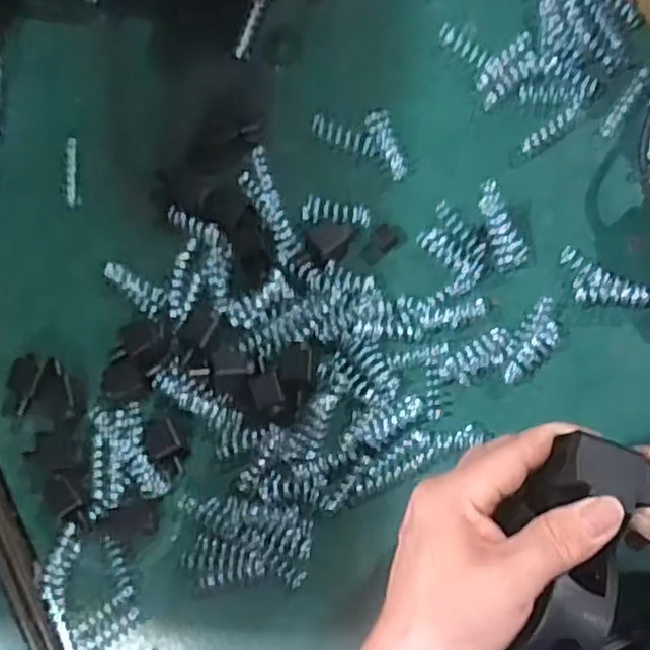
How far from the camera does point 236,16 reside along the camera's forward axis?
0.52 m

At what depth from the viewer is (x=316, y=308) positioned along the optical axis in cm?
43.7

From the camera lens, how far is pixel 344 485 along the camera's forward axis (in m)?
0.40

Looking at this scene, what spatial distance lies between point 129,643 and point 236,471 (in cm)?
12.3

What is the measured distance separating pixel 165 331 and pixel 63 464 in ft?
0.33

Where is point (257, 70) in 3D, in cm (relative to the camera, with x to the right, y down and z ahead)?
(-3.6, -14.7, 50.7)

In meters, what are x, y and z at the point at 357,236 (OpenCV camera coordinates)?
(0.023, -0.047, 0.455)

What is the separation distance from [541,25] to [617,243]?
0.454 feet

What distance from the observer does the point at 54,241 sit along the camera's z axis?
496 mm

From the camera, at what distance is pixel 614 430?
1.283 ft

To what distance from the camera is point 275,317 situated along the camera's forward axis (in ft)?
1.45

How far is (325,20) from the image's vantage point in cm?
50.6

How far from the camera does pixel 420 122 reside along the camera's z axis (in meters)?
0.47

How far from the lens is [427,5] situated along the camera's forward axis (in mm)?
493

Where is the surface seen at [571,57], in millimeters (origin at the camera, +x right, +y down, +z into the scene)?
(150, -150, 458)

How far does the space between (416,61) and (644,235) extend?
17.6 centimetres

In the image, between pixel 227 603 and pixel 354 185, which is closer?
pixel 227 603

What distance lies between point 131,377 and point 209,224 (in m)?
0.10

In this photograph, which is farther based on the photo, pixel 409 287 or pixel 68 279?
pixel 68 279

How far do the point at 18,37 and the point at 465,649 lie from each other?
0.48 metres

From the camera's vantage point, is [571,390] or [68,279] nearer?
[571,390]
